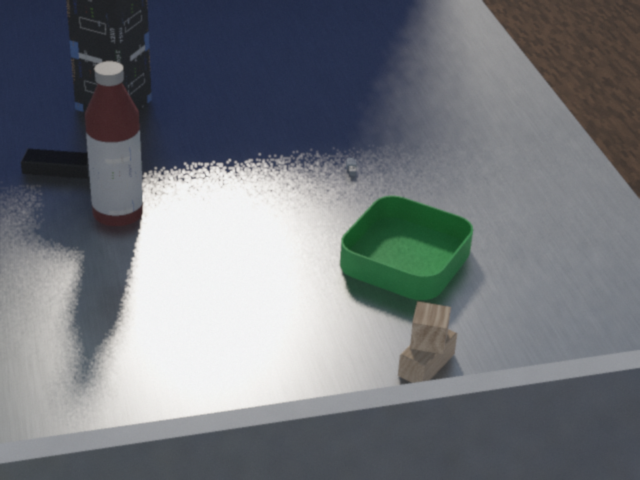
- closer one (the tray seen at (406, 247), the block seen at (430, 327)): block
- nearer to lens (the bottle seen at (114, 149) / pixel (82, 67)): bottle seen at (114, 149)
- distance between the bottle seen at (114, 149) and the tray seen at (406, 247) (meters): 0.34
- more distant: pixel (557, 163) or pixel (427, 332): pixel (557, 163)
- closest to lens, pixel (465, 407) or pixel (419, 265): pixel (465, 407)
